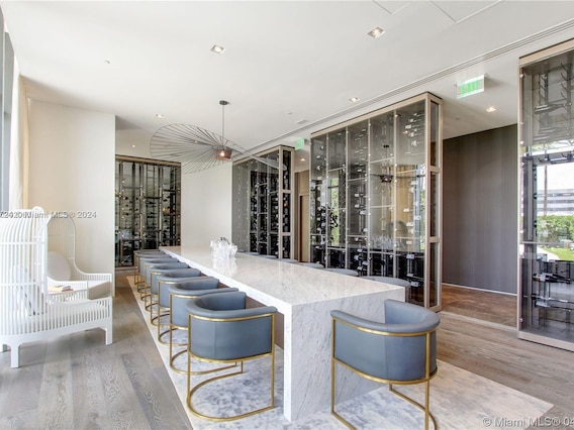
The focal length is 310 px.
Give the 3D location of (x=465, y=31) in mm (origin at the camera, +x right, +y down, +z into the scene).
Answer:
(1942, -1995, 3395)

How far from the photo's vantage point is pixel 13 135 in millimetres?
4161

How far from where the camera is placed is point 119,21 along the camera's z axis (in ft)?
10.9

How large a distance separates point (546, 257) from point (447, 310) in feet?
5.92

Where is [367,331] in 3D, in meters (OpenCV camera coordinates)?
(0.51, 0.73, 1.97)

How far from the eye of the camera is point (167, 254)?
626 centimetres

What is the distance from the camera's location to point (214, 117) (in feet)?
21.0

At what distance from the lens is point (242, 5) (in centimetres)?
303

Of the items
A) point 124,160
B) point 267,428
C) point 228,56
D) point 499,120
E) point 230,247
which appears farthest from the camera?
point 124,160

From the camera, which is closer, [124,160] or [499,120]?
[499,120]

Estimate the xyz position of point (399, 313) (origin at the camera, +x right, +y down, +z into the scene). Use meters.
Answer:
(0.86, 0.75, 2.39)

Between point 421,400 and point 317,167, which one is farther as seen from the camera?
point 317,167

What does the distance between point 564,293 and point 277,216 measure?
628cm

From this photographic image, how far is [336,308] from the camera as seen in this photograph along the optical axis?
2.43 meters

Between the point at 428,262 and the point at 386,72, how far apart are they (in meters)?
2.97

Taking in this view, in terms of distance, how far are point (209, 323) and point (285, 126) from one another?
18.4 ft

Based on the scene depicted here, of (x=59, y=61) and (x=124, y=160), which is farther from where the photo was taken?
(x=124, y=160)

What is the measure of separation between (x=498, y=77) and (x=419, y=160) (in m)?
1.53

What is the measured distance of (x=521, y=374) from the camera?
9.67 ft

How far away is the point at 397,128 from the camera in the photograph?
18.3 ft

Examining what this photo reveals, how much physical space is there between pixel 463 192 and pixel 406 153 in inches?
108

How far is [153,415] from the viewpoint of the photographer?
2289 millimetres

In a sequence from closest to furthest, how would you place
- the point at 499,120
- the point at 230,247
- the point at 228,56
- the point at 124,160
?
the point at 228,56 → the point at 230,247 → the point at 499,120 → the point at 124,160
